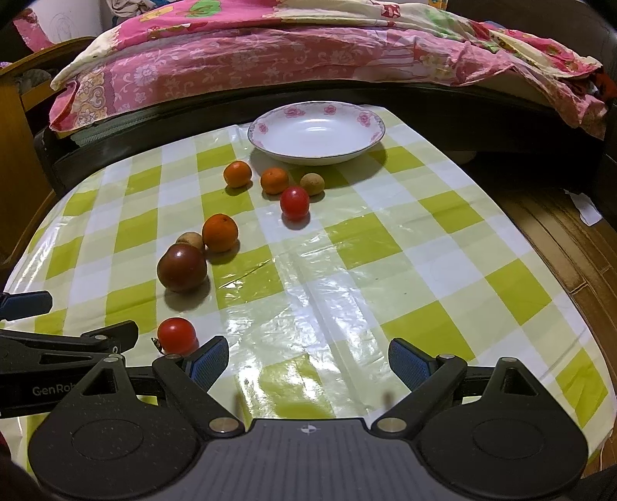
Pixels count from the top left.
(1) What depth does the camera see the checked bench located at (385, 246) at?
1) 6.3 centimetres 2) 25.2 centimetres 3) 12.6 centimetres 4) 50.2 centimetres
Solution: 2
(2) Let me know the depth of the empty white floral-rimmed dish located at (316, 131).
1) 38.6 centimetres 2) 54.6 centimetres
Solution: 1
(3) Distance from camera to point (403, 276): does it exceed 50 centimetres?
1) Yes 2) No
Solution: 2
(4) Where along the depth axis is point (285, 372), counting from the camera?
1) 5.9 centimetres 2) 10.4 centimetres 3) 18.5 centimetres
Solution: 3
